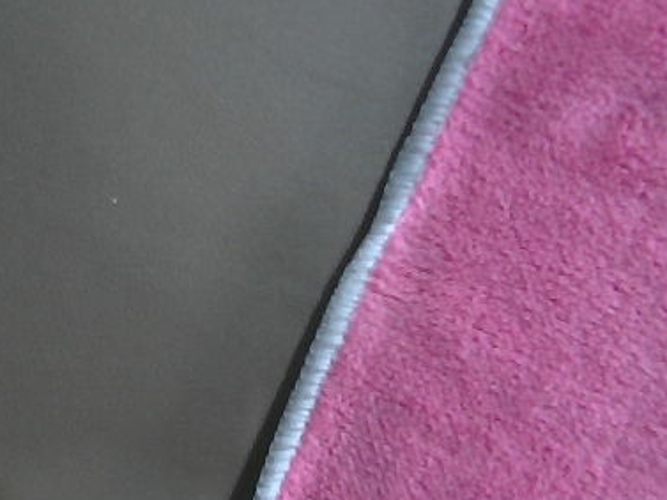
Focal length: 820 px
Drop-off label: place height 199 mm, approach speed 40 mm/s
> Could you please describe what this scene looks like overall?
A fuzzy pink cloth with a pale, stitched border covers the right side of the view. It lies on a plain grey surface, with a dark shadow running along its edge.
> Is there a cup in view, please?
No, there isn't.
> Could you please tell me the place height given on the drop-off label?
The place height given is 199 mm.
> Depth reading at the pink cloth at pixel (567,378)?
195 mm.
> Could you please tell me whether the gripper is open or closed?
The gripper isn't visible.
